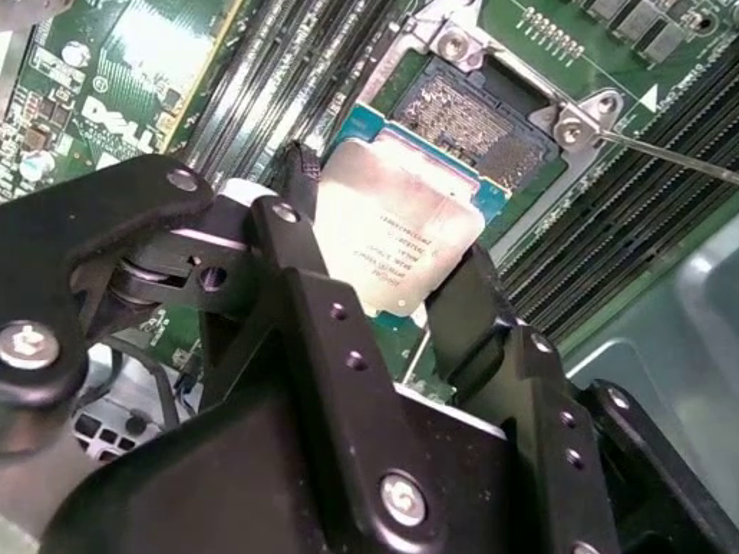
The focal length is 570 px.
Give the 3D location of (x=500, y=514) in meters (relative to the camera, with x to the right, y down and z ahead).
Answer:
(0.018, 0.033, 0.081)

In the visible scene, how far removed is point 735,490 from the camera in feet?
0.510

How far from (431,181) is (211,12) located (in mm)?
90

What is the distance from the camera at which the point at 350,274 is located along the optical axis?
15.6cm

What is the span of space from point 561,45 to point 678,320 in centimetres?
10.2

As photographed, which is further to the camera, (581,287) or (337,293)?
(581,287)

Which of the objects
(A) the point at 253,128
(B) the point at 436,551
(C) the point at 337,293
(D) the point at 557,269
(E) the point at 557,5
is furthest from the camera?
(D) the point at 557,269

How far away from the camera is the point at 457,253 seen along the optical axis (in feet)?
0.504

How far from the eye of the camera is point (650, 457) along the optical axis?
0.107m

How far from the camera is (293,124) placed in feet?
0.609

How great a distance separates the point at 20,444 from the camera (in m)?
0.060

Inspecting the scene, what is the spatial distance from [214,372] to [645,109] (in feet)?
0.509

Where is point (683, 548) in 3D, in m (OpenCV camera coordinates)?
(0.051, 0.044, 0.095)

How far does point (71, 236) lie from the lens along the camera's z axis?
0.078 meters

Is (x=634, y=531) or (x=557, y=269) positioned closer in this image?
(x=634, y=531)

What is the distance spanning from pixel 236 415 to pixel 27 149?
0.176 meters

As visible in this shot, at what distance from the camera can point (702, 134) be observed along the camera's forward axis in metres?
0.183

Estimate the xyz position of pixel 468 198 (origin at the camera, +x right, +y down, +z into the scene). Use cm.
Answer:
(2.5, -2.0, 14.8)

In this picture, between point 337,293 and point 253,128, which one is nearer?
point 337,293

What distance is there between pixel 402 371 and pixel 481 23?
0.460 feet

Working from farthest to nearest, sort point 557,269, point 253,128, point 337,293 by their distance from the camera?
point 557,269 > point 253,128 > point 337,293

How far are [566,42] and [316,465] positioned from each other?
0.153m

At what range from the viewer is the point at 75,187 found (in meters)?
0.088
